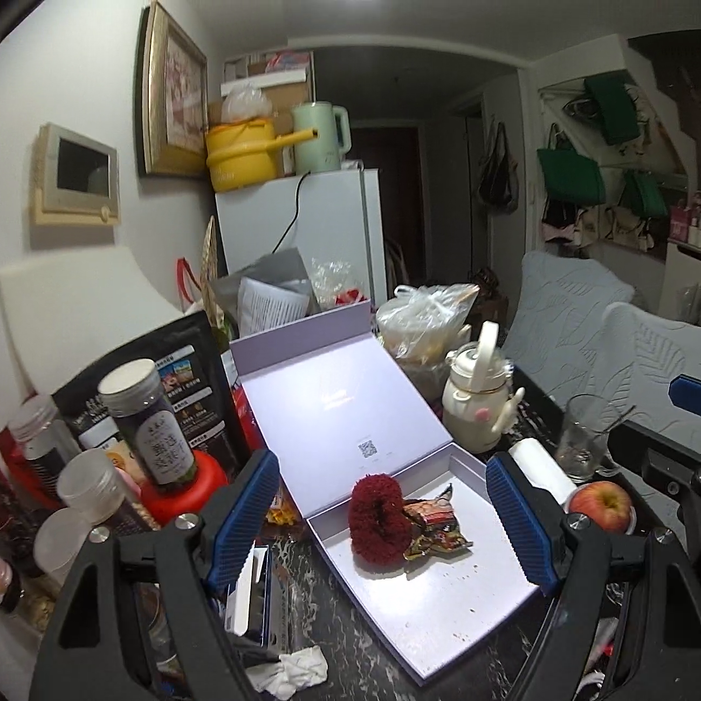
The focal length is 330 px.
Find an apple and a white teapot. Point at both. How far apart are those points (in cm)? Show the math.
Apple: at (606, 502), depth ≈ 28.0 cm
White teapot: at (478, 403), depth ≈ 42.7 cm
Offset across the image ≈ 15.8 cm
Depth offset = 42.7 − 28.0 = 14.7 cm
Distance = √(offset across the image² + depth offset²) = √(15.8² + 14.7²) = 21.6 cm
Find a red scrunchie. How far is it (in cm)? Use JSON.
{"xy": [379, 524], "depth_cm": 32.5}
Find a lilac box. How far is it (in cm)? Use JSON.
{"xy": [337, 410], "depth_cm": 43.2}
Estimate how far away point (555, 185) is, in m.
1.443
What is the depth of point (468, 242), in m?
2.982
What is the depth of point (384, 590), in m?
0.303
